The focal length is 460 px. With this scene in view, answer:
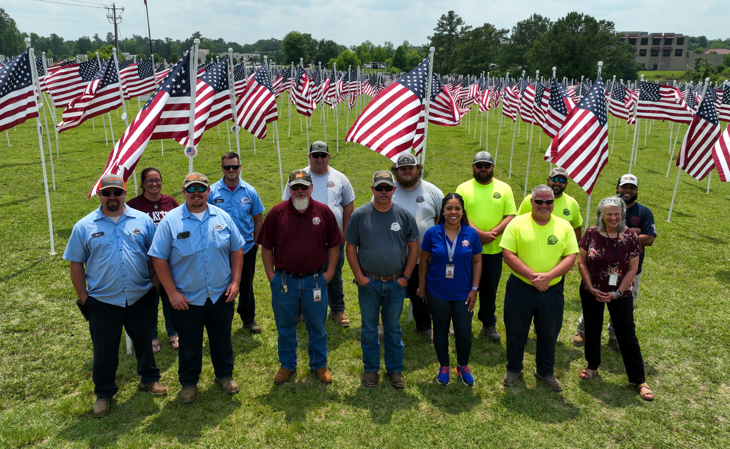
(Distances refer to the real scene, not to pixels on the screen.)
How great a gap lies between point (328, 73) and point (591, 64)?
56.7 m

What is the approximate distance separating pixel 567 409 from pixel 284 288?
11.2 feet

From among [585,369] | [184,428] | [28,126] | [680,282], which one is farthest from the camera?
[28,126]

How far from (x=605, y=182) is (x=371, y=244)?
1624 centimetres

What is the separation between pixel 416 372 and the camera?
579 centimetres

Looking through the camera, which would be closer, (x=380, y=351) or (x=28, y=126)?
(x=380, y=351)

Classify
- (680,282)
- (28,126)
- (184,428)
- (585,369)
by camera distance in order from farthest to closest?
(28,126) > (680,282) > (585,369) > (184,428)

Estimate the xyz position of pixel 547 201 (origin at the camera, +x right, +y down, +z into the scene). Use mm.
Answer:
(1959, -247, 4980)

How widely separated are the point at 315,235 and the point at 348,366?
190 cm

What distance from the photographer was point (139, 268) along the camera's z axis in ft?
15.8

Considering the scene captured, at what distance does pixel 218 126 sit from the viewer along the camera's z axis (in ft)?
89.4

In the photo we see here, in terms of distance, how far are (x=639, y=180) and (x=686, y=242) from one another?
8.18 meters

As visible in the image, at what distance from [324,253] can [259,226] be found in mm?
1543

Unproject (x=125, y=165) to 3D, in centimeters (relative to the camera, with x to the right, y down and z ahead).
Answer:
(-288, -71, 556)

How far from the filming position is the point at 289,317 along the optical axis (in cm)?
530

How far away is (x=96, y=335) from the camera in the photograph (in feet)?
15.7

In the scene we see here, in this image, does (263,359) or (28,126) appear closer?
(263,359)

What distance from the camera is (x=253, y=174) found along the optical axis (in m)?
17.8

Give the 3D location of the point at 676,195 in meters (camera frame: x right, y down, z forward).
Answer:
(11.18, -1.06, 16.62)

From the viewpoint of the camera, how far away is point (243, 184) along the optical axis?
247 inches

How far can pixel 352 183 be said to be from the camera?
55.7 feet

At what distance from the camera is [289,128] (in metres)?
27.2

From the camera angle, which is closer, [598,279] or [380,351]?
[598,279]
